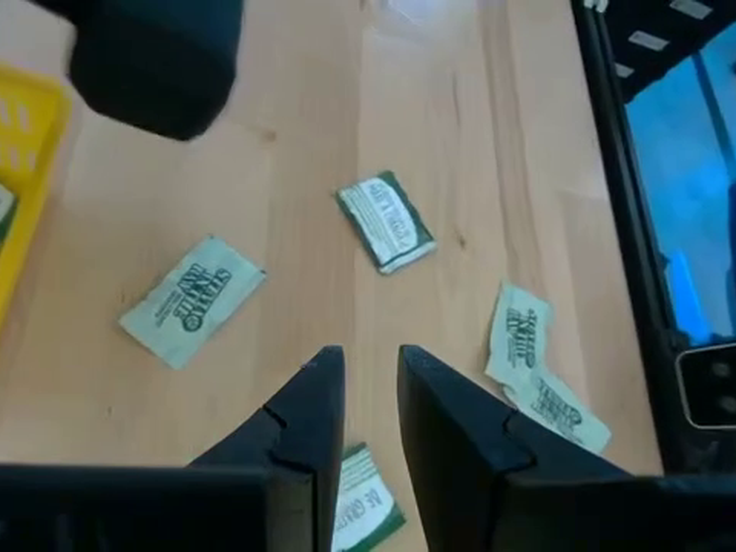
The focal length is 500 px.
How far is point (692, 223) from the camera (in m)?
1.677
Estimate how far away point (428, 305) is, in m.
0.259
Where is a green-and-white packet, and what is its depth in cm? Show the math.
Pixel: (215, 278)
Opposite edges: (148, 346), (237, 251)
Span in the image = √((237 − 148)² + (346 − 251)²) = 130 px
Physical span ≈ 5.9 cm
Depth = focal length × physical span / span in the image = 500 × 5.9 / 130 = 22.7 cm
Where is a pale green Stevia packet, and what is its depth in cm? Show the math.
Pixel: (399, 243)
Opposite edges: (362, 181), (410, 261)
Span in the image = √((410 − 362)² + (261 − 181)²) = 93 px
Physical span ≈ 5.1 cm
Depth = focal length × physical span / span in the image = 500 × 5.1 / 93 = 27.4 cm
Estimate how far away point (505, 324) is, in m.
0.268
